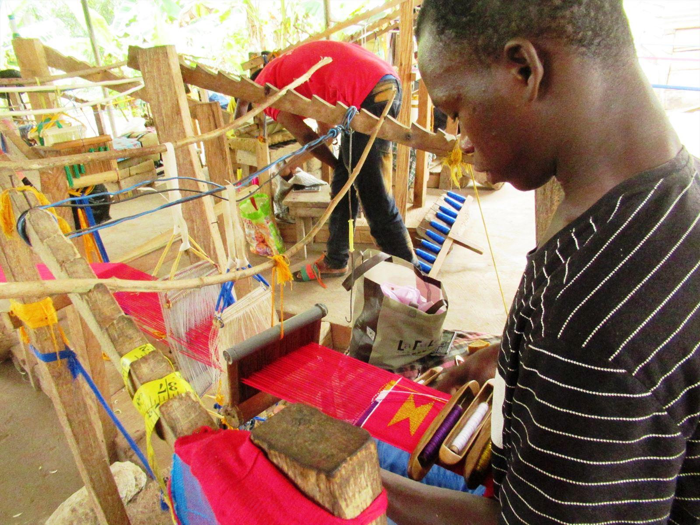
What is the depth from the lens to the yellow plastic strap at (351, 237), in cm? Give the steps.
Opposite edges: (350, 218), (351, 252)
True span across the view: about 14.1 cm
Span in the image = sqrt((351 - 350)^2 + (252 - 218)^2) = 34 px
Focal length: about 420 px
Distance from the camera = focal length * true span / span in the image = 420 * 14.1 / 34 = 174.2 cm
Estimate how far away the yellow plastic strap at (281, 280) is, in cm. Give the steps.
Opposite edges: (282, 254), (282, 338)
True span across the view: about 21.9 cm
Span in the image = 338 - 254 = 84 px
Distance from the camera = focal length * true span / span in the image = 420 * 21.9 / 84 = 109.5 cm
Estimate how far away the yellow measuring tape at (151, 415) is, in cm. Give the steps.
Opposite edges: (185, 379), (153, 477)
True span across the view: about 15.7 cm
Span in the image = sqrt((185 - 153)^2 + (477 - 379)^2) = 103 px
Distance from the camera = focal length * true span / span in the image = 420 * 15.7 / 103 = 64.0 cm
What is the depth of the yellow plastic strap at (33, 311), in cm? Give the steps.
Opposite edges: (9, 312), (55, 308)
True span across the view: about 12.2 cm
Span in the image = sqrt((55 - 9)^2 + (312 - 308)^2) = 46 px
Distance from the camera = focal length * true span / span in the image = 420 * 12.2 / 46 = 111.4 cm
